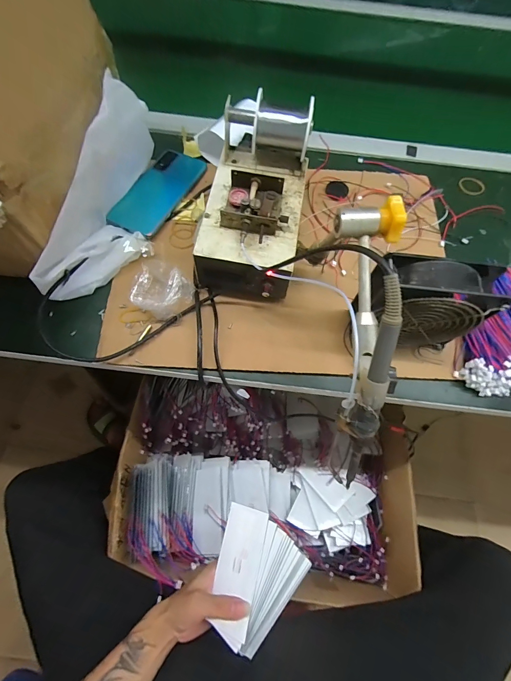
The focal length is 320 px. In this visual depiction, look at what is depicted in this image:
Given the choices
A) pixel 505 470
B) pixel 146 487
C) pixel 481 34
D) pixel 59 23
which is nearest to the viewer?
pixel 59 23

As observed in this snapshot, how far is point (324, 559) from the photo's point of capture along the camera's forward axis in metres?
0.612

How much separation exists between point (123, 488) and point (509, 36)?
1344 millimetres

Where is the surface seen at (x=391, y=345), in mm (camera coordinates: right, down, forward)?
(94, 4, 221)

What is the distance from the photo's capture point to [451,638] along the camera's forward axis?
0.463 metres

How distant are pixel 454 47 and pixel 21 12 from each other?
1.035m

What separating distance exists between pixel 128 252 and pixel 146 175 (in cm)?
14.9

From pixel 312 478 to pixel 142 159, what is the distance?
0.632m

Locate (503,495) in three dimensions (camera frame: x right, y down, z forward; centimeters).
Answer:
(76.1, 47.6, 98.4)

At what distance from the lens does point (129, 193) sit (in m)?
0.459

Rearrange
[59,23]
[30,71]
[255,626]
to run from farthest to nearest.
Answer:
[255,626] → [59,23] → [30,71]

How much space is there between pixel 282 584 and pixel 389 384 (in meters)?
0.327

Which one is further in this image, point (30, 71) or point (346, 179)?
point (346, 179)

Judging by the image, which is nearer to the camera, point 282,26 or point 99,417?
point 282,26

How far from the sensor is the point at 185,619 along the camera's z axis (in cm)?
39.7

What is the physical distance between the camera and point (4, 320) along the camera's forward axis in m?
0.452

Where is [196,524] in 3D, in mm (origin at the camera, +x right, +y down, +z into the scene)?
(-109, 339, 589)

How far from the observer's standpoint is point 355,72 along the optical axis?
877mm

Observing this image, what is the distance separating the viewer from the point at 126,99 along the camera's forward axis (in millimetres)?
369

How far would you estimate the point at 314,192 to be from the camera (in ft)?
1.571

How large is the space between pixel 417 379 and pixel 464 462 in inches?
35.96

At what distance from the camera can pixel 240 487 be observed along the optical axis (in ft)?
2.048

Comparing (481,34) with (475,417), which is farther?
(475,417)
